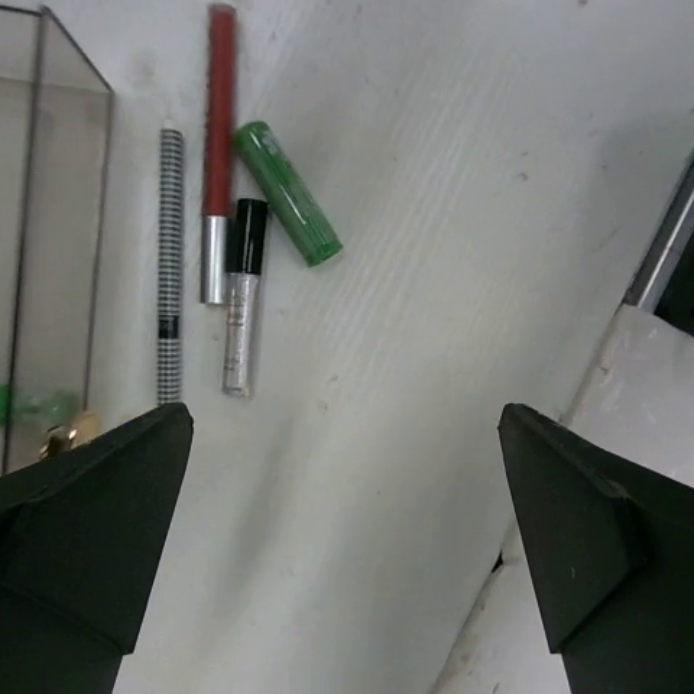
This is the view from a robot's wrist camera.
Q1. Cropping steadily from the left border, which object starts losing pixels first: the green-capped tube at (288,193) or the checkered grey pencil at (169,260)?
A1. The checkered grey pencil.

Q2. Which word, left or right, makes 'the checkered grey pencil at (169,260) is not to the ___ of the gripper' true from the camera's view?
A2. Right.

